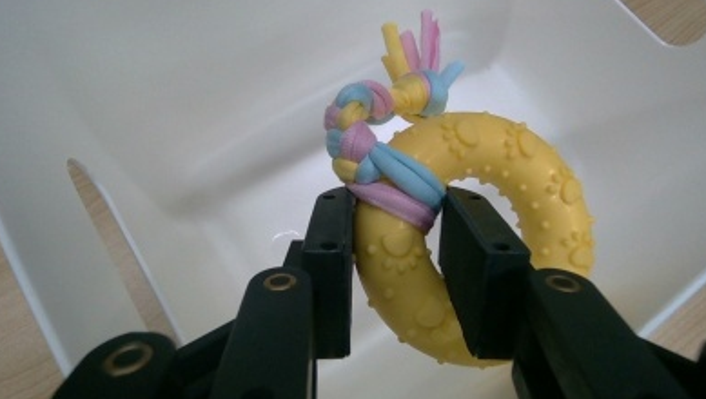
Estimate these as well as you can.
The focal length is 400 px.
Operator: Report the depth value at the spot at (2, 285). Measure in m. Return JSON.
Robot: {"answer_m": 0.217}
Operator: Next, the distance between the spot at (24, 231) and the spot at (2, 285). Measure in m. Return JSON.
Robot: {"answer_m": 0.184}
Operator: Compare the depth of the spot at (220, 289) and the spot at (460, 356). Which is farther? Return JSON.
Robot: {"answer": "spot at (220, 289)"}
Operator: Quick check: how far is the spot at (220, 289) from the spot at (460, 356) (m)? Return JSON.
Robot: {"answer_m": 0.170}
